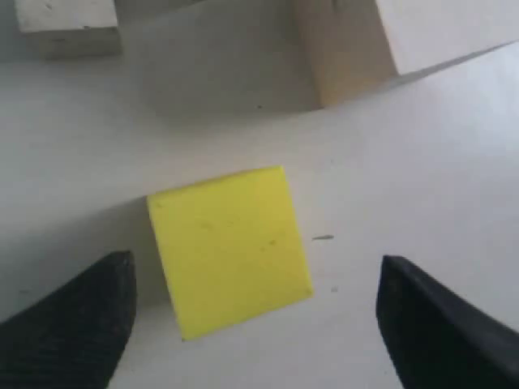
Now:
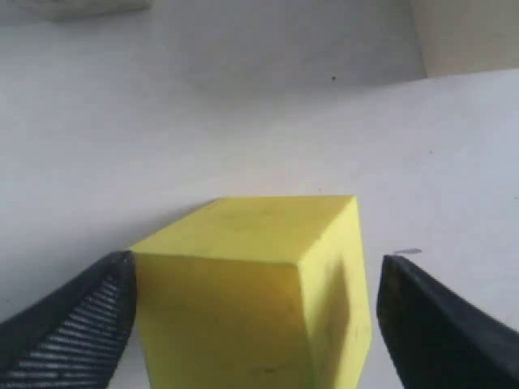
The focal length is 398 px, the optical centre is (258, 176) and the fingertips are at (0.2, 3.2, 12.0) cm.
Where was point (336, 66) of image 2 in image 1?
[260, 98]
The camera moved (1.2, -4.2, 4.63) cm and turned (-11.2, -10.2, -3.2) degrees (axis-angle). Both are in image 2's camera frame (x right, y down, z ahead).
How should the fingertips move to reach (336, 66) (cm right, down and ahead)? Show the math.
Same point in image 1: (260, 98)
Lens distortion: small
Corrected for the turn = (260, 98) rotated by (11.2, 10.2, 3.2) degrees = (341, 13)
Shift in y = 13 - 66 = -53 px
Pixels from centre = 13 - 176 = -163 px
Depth = (focal length × move down - pixels from centre × move ahead) / shift = (398 × (-4.2) - (-163) × 4.63) / (-53) = (-1671.6 - (-754.69)) / (-53) = -916.91 / (-53) = 17.3 cm
Right of the camera = (x - centre x) × depth / focal length = (336 - 258) × 17.3 / 398 = 3.4 cm
Down from the camera = (y - centre y) × depth / focal length = (66 - 176) × 17.3 / 398 = -4.8 cm
From the fingertips = (right, down, depth) - fingertips = (3.4, -4.8, 17.3) - (0.2, 3.2, 12.0) = (3.2, -8.0, 5.3) cm
Between the fingers? no
